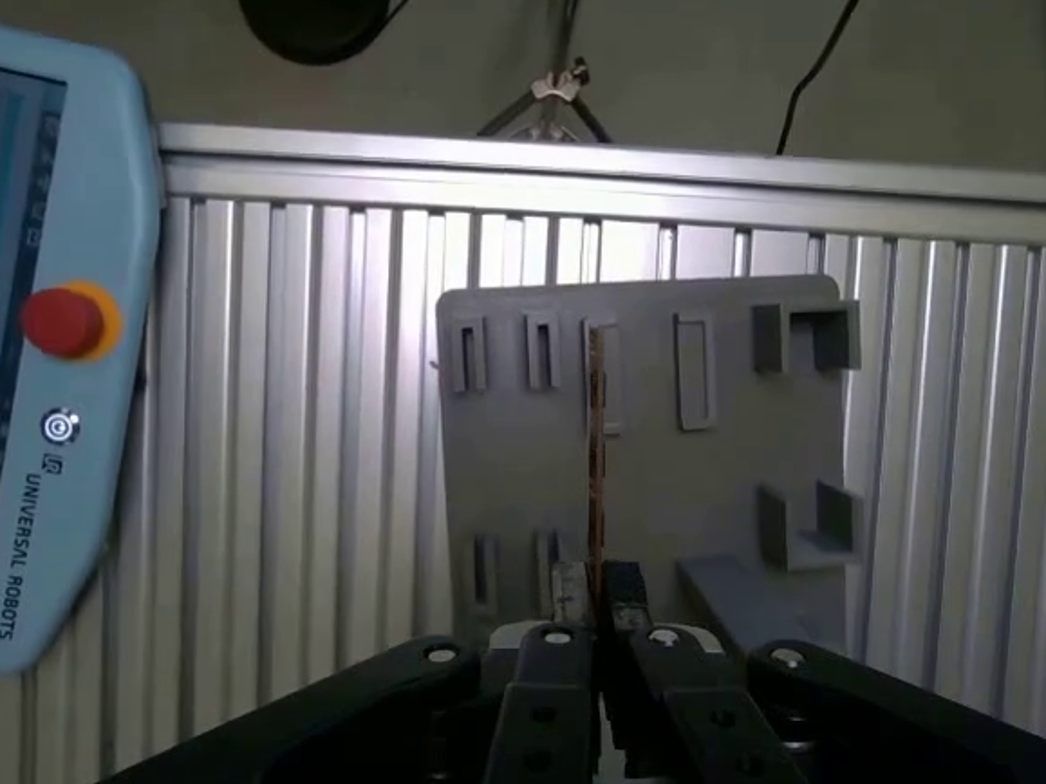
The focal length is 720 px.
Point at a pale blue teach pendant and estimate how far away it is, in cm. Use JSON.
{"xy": [28, 378], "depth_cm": 32.1}
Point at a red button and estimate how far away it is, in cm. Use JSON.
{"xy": [65, 318], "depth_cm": 30.4}
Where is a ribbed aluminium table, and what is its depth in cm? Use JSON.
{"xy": [280, 394], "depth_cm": 36.1}
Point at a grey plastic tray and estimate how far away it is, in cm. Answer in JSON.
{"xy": [714, 450], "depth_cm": 36.6}
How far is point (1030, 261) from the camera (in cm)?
37.8
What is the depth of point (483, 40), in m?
1.128
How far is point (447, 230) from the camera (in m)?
0.361
